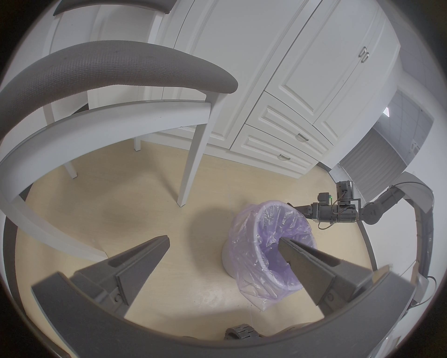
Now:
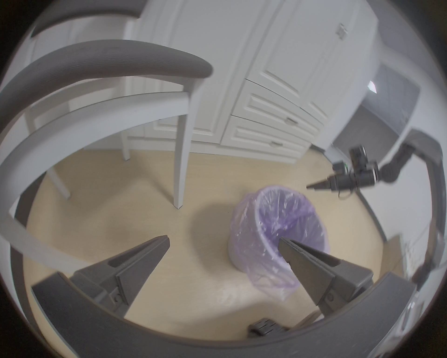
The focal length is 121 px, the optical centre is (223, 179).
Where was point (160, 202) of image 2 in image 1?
[164, 198]
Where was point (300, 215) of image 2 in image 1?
[296, 233]
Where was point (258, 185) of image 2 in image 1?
[260, 195]
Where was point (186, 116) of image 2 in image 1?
[205, 125]
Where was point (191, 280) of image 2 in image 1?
[182, 277]
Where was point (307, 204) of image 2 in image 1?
[304, 225]
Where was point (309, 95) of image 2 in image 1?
[324, 115]
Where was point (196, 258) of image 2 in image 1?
[191, 257]
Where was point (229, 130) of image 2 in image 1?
[240, 138]
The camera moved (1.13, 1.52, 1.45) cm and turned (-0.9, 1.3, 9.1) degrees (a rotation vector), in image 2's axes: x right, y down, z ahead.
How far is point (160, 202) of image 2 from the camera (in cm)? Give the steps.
Match in image 1: (164, 198)
Lens distortion: small
Corrected for the turn = (164, 198) rotated by (0.9, -1.3, -9.1) degrees = (164, 206)
Parallax in x = 164 - 160 = 4 px, too small to triangulate
Estimated depth ~ 42.4 cm
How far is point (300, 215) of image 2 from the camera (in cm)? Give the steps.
Match in image 1: (296, 233)
Lens distortion: too large to triangulate
Estimated depth ~ 32.4 cm
